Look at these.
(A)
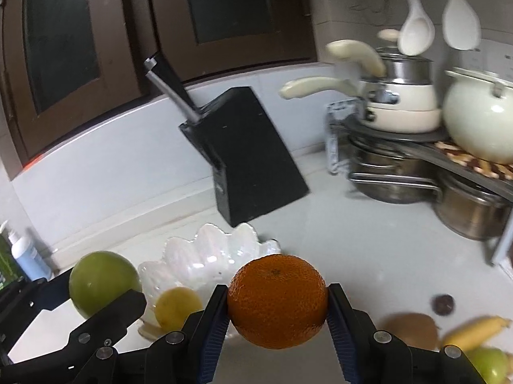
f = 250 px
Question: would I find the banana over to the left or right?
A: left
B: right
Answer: B

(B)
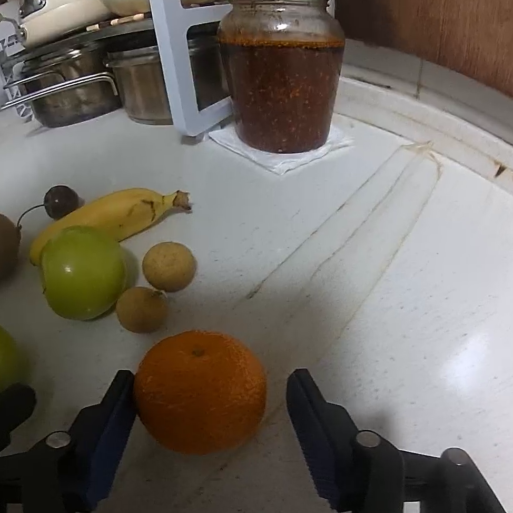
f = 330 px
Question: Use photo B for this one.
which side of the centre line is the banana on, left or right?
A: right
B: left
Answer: B

